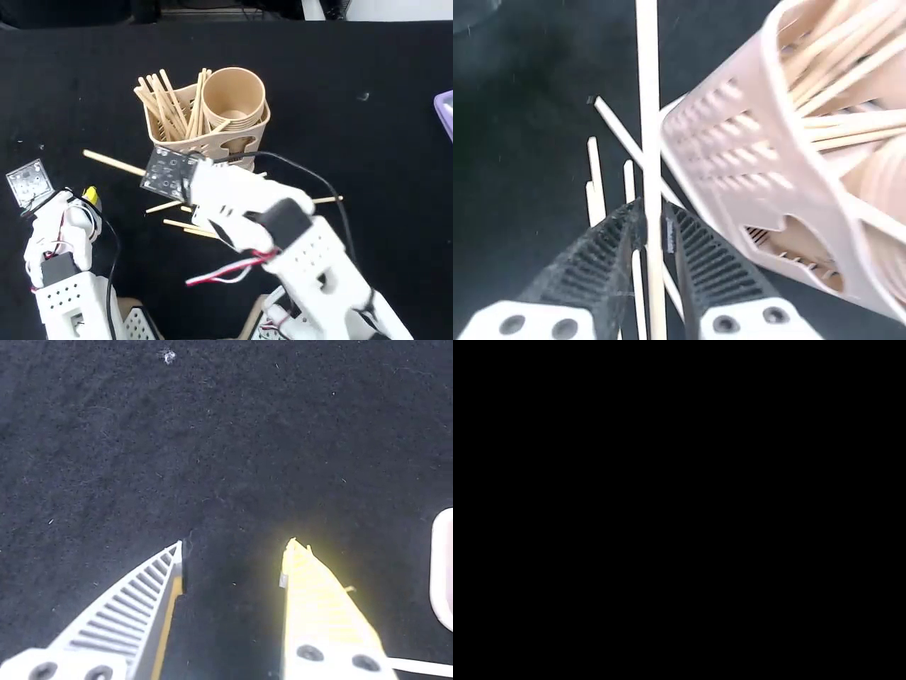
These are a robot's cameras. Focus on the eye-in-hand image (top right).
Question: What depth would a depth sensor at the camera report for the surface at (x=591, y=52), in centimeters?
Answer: 24.9

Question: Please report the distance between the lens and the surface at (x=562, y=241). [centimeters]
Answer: 23.5

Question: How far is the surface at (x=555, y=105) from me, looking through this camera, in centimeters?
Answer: 23.9

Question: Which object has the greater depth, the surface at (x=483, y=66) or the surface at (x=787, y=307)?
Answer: surface at (x=483, y=66)

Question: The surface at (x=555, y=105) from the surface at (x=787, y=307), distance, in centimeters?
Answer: 21.3

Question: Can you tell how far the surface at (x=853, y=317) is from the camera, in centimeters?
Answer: 31.5

